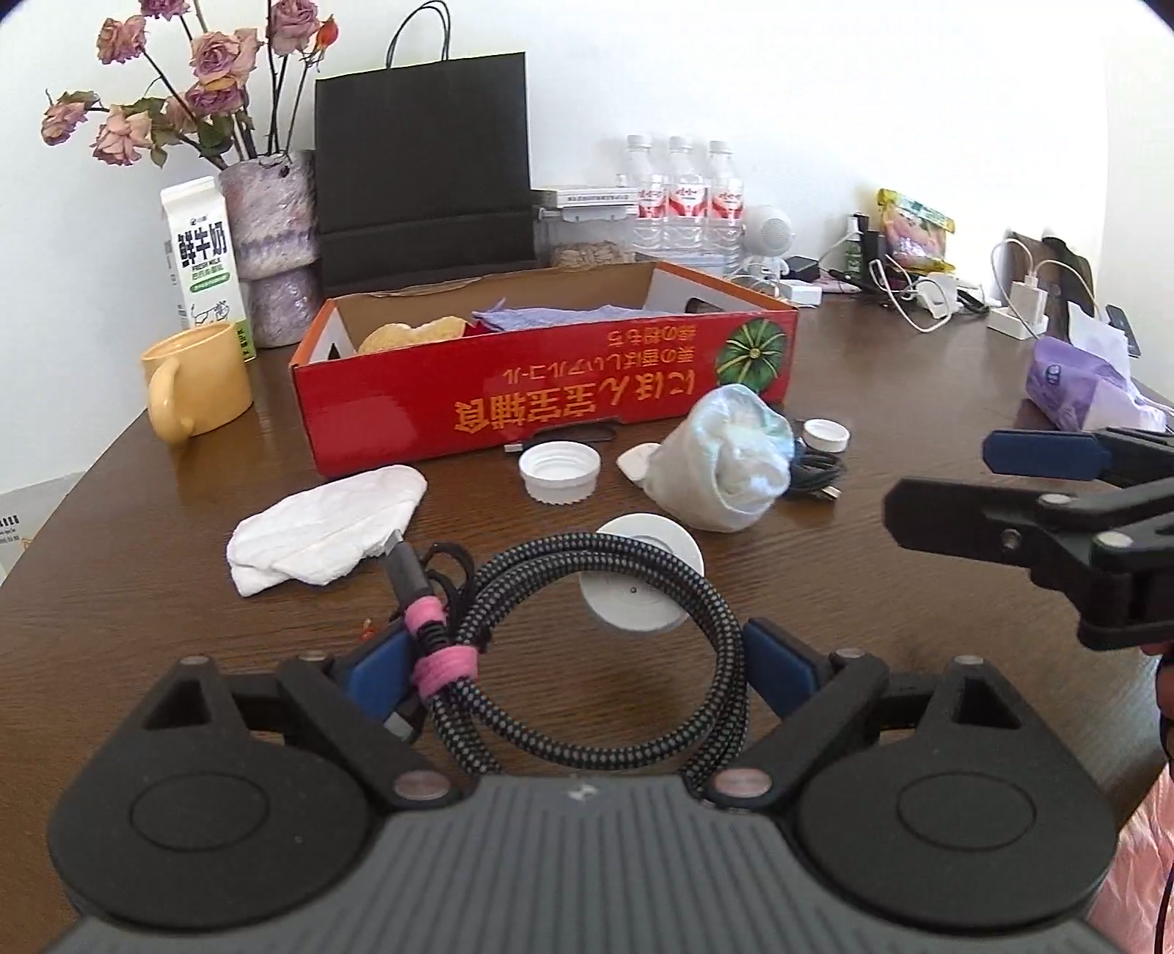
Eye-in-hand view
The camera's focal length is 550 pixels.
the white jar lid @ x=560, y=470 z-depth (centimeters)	27.7
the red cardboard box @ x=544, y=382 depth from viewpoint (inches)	12.4
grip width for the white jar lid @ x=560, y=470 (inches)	1.6
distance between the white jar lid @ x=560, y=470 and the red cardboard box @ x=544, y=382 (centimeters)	6.5
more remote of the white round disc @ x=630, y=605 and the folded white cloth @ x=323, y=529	folded white cloth
